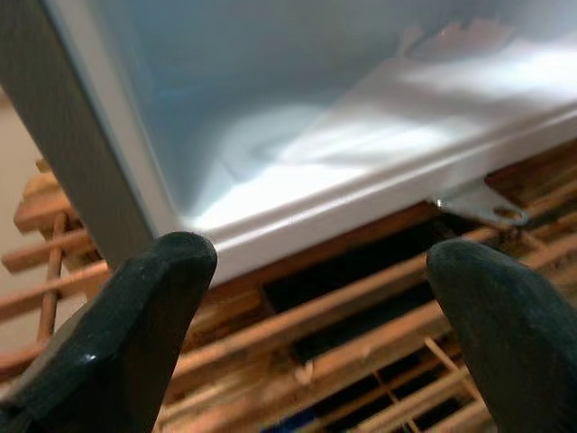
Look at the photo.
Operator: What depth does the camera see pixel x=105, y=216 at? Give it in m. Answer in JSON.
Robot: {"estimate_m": 0.153}
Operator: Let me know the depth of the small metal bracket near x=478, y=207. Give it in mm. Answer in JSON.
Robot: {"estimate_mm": 223}
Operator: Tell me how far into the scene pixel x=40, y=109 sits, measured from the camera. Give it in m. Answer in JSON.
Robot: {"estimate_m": 0.125}
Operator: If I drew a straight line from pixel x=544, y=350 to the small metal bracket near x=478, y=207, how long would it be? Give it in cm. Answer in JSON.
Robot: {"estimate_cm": 18.1}
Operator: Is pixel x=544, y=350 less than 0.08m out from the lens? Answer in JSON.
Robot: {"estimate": true}
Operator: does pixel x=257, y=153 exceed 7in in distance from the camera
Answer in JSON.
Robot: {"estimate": true}
